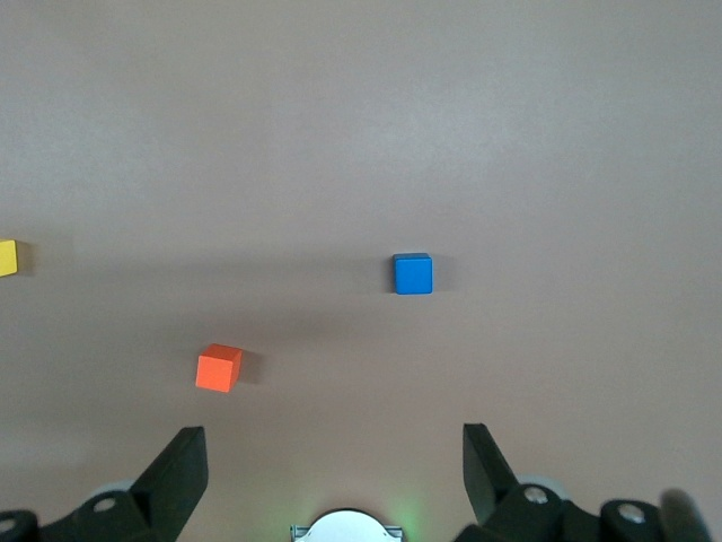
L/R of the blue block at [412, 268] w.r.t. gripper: Right
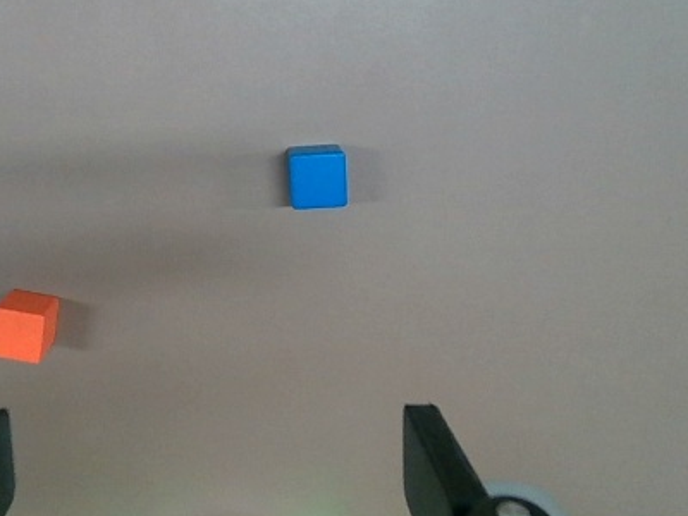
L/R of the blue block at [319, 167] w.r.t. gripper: Right
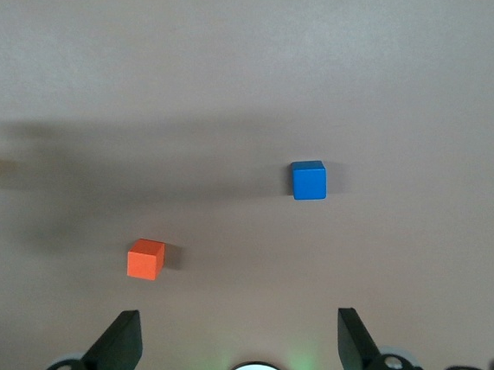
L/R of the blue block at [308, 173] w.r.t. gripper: Right
